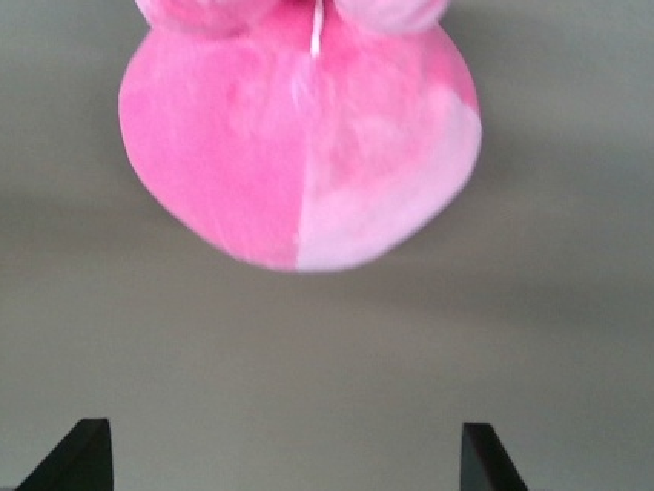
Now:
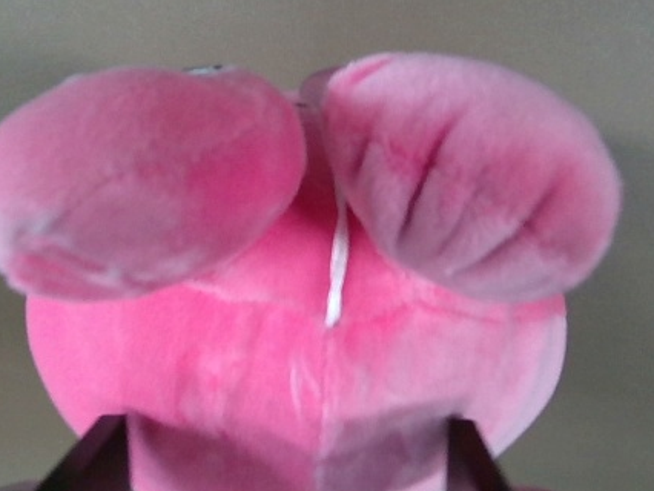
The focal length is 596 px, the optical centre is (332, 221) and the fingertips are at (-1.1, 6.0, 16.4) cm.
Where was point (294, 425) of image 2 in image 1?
[295, 116]
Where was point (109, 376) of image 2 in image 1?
[184, 117]
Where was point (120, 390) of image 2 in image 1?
[191, 127]
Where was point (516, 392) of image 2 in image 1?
[431, 132]
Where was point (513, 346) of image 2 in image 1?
[426, 96]
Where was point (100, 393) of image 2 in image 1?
[177, 135]
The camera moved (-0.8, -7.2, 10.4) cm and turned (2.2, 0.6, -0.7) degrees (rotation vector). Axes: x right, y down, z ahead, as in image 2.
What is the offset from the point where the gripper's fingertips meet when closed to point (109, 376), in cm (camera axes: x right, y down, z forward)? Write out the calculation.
In image 1: (184, 117)
Lens distortion: small
Corrected for the turn = (184, 117) rotated by (-2.2, -0.6, 0.7) degrees = (179, 138)
Parallax in y = 138 − 376 = -238 px
Pixels from centre = 138 − 221 = -83 px
Depth = (focal length × move down − pixels from centre × move ahead) / parallax = (596 × (-7.2) − (-83) × 10.4) / (-238) = (-4291.2 − (-863.2)) / (-238) = -3428 / (-238) = 14.4 cm
Right of the camera = (x − centre x) × depth / focal length = (109 − 332) × 14.4 / 596 = -5.4 cm
Down from the camera = (y − centre y) × depth / focal length = (376 − 221) × 14.4 / 596 = 3.7 cm
From the fingertips = (right, down, depth) − fingertips = (-5.4, 3.7, 14.4) − (-1.1, 6.0, 16.4) = (-4.3, -2.3, -2.0) cm
Between the fingers? no
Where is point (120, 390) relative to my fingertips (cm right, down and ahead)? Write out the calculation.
In image 1: (191, 127)
Lens distortion: small
Corrected for the turn = (191, 127) rotated by (-2.2, -0.6, 0.7) degrees = (186, 148)
Parallax in y = 148 − 390 = -242 px
Pixels from centre = 148 − 221 = -73 px
Depth = (focal length × move down − pixels from centre × move ahead) / parallax = (596 × (-7.2) − (-73) × 10.4) / (-242) = (-4291.2 − (-759.2)) / (-242) = -3532 / (-242) = 14.6 cm
Right of the camera = (x − centre x) × depth / focal length = (120 − 332) × 14.6 / 596 = -5.2 cm
Down from the camera = (y − centre y) × depth / focal length = (390 − 221) × 14.6 / 596 = 4.1 cm
From the fingertips = (right, down, depth) − fingertips = (-5.2, 4.1, 14.6) − (-1.1, 6.0, 16.4) = (-4.1, -1.9, -1.8) cm
Between the fingers? no
